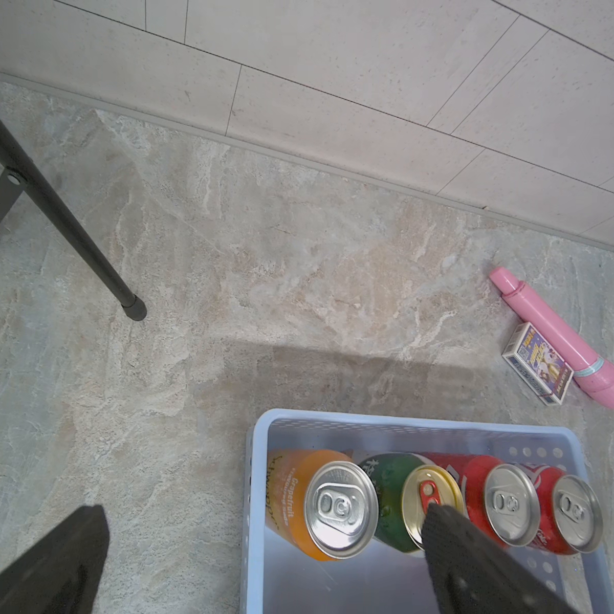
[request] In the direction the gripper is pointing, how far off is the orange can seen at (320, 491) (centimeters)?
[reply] 8.5
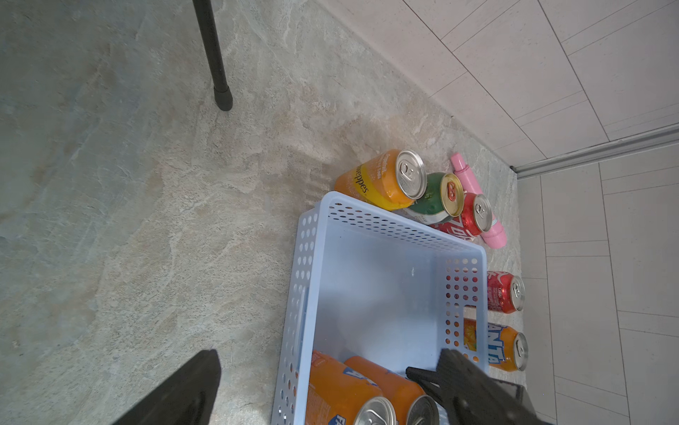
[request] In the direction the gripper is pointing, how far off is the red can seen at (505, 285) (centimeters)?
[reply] 23.1
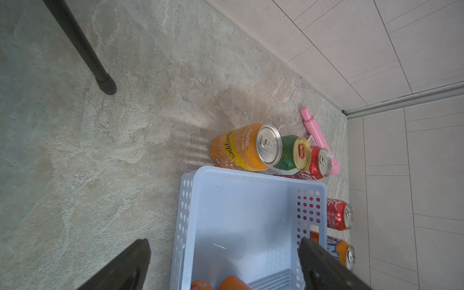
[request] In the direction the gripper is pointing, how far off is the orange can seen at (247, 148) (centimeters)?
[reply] 12.8
